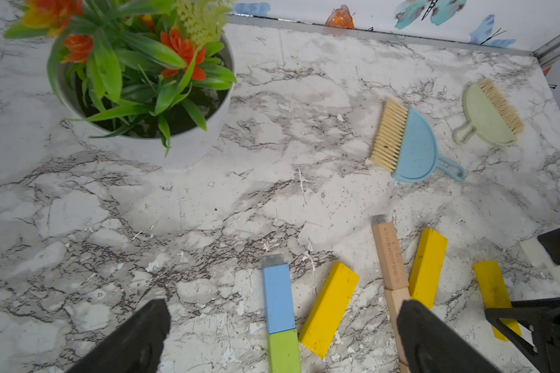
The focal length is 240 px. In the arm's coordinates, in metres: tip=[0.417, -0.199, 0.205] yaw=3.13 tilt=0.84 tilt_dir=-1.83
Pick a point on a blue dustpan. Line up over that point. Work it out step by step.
Blue dustpan: pixel (421, 158)
Spot straight below the gripper: (237, 281)
Offset right in the image ≈ 0.268 m
Offset up in the image ≈ 0.159 m
Image right, in the arm's axes = (cos(yaw), sin(yaw)) = (cos(3.13), sin(3.13)) = (-1.000, 0.012)
Image up, in the arm's axes = (-sin(yaw), cos(yaw)) = (-0.012, -1.000)
Move = offset right × image right + offset up × image up = 0.268 × (-1.000, 0.012) + 0.159 × (-0.012, -1.000) = (-0.270, -0.156) m
Goal = tip + move = (0.417, -0.199) + (-0.270, -0.156) = (0.147, -0.355) m
Distance to move = √((-0.270)² + (-0.156)²) = 0.312 m
Lined up before the move (within 0.02 m)? 0.312 ≥ 0.02, so no
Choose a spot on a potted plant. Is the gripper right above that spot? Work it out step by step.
Potted plant: pixel (142, 68)
Spot straight below the gripper: (237, 281)
Offset right in the image ≈ -0.072 m
Offset up in the image ≈ 0.110 m
Image right, in the arm's axes = (cos(yaw), sin(yaw)) = (cos(3.13), sin(3.13)) = (-1.000, 0.012)
Image up, in the arm's axes = (-sin(yaw), cos(yaw)) = (-0.012, -1.000)
Move = offset right × image right + offset up × image up = -0.072 × (-1.000, 0.012) + 0.110 × (-0.012, -1.000) = (0.071, -0.111) m
Goal = tip + move = (0.417, -0.199) + (0.071, -0.111) = (0.488, -0.310) m
Distance to move = √(0.071² + (-0.111)²) = 0.132 m
Lined up (within 0.02 m)? 0.132 ≥ 0.02, so no
